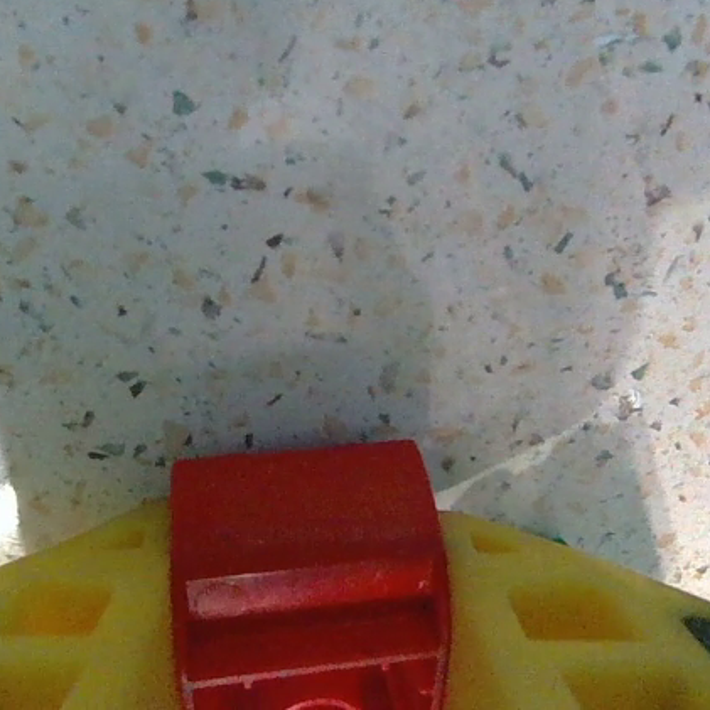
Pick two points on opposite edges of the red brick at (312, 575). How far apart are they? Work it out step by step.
Real size ≈ 3.2 cm
Opposite edges: (171, 575), (447, 575)
Apparent size = 447 - 171 = 276 px
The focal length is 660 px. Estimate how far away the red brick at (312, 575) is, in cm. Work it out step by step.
Distance from the camera = focal length · real size / apparent size = 660 · 3.2 / 276 = 7.7 cm
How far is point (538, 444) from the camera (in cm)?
9.9
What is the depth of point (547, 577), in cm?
7.0
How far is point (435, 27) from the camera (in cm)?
7.1
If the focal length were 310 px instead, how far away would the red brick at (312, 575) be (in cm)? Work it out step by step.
Distance from the camera = focal length · real size / apparent size = 310 · 3.2 / 276 = 3.6 cm
